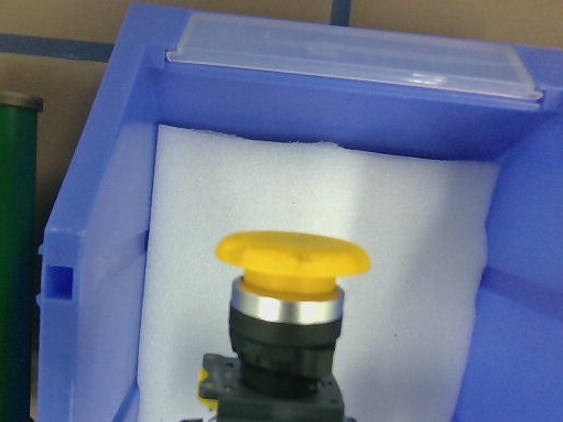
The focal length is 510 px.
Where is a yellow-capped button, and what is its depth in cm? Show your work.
Pixel: (287, 264)
Edge pixels: (234, 264), (369, 264)
Size in pixels = 369 − 234 = 135 px
True size ≈ 3.8 cm
Depth = focal length × true size ÷ size in pixels = 510 × 3.8 ÷ 135 = 14.4 cm
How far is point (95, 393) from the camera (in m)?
0.188
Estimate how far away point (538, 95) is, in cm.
21.5
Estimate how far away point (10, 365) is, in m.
0.233
